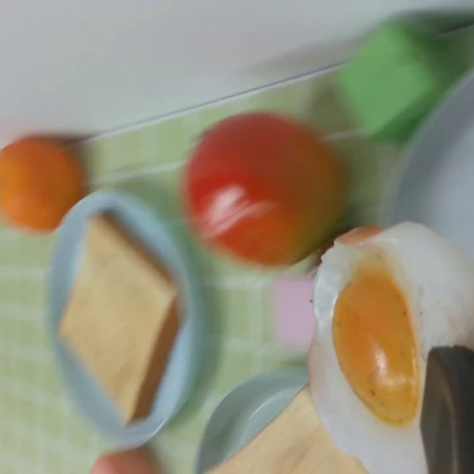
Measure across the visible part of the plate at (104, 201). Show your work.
Real span ≈ 18.3 cm
Opposite edges: (122, 446), (129, 197)
Span in pixels = √((129 − 122)² + (446 − 197)²) = 249 px
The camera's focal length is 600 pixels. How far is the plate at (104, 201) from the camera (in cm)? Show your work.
Depth = focal length × real span ÷ span in pixels = 600 × 18.3 ÷ 249 = 44.1 cm
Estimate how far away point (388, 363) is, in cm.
14.9
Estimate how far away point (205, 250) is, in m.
0.392
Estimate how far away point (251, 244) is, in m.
0.265
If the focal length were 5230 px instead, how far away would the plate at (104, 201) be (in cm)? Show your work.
Depth = focal length × real span ÷ span in pixels = 5230 × 18.3 ÷ 249 = 384.4 cm
